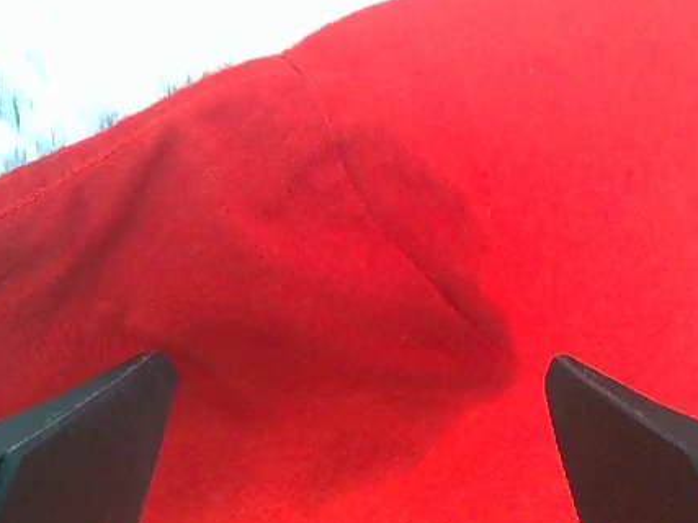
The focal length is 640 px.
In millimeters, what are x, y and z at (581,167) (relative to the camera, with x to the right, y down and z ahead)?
(60, -24, 166)

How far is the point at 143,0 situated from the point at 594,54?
0.106 metres

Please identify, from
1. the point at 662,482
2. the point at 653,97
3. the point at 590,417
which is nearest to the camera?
the point at 662,482

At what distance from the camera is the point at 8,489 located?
0.269 feet

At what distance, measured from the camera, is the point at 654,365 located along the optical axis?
0.181 meters

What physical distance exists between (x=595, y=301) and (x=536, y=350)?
2.2 centimetres

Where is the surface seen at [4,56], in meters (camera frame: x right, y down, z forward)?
(-0.070, -0.041, 0.132)

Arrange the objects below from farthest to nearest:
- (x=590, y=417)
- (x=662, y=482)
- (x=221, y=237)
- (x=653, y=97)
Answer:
(x=653, y=97) > (x=221, y=237) > (x=590, y=417) > (x=662, y=482)

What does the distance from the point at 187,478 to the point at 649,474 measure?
0.107 meters

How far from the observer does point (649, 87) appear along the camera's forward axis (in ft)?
0.541

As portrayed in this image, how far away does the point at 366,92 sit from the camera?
146 millimetres

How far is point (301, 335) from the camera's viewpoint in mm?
154

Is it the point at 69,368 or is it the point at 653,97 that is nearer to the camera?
the point at 69,368

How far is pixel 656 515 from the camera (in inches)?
3.58

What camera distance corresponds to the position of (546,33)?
155 mm

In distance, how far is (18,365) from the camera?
0.456 ft

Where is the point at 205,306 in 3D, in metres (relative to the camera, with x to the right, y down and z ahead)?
(-0.033, 0.010, 0.146)

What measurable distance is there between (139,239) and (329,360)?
0.053 metres

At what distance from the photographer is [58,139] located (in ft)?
0.449

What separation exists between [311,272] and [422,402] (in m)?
0.048

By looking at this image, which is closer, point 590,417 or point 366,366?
point 590,417

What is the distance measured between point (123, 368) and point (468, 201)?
3.49 inches

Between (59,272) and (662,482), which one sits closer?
(662,482)
